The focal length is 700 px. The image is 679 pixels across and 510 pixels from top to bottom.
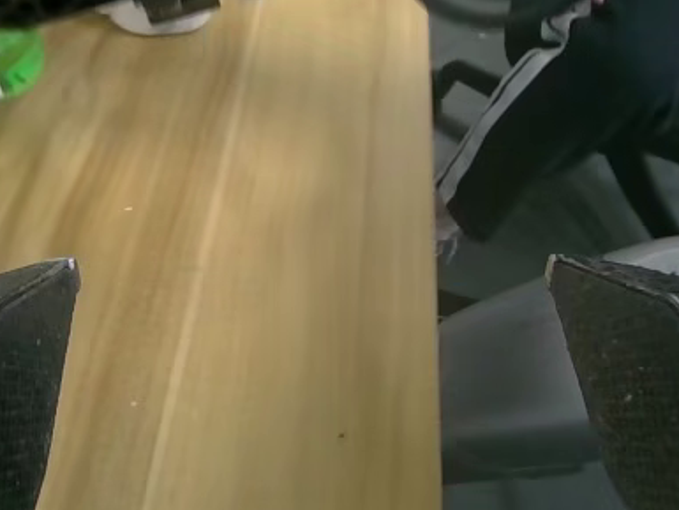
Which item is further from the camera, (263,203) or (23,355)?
(263,203)

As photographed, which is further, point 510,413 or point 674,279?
point 510,413

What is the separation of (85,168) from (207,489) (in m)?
0.145

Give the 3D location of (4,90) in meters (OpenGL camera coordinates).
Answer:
(-0.137, 0.067, -0.267)

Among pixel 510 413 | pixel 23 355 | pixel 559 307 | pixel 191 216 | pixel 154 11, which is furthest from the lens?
pixel 510 413

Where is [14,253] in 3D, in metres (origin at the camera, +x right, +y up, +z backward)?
(-0.127, 0.001, -0.259)

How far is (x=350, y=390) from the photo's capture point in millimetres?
265

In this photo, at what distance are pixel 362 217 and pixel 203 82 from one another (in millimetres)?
106

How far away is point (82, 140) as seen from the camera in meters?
0.297

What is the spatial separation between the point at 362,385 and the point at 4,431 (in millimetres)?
204

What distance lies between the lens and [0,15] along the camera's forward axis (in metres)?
0.233

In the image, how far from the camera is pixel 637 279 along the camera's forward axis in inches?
3.55

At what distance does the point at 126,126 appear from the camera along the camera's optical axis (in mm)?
308

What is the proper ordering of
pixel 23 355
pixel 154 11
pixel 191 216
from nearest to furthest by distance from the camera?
pixel 23 355, pixel 154 11, pixel 191 216

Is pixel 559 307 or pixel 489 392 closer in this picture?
pixel 559 307

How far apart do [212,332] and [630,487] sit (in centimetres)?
19.3

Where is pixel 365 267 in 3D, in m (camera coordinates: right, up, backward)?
(0.010, -0.005, -0.298)

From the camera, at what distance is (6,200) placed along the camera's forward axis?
0.888 feet

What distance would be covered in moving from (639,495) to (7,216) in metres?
0.251

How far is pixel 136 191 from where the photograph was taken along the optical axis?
28.9 cm

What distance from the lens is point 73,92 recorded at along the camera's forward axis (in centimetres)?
31.1

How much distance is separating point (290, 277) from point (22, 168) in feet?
0.404

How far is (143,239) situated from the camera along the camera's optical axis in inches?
10.90
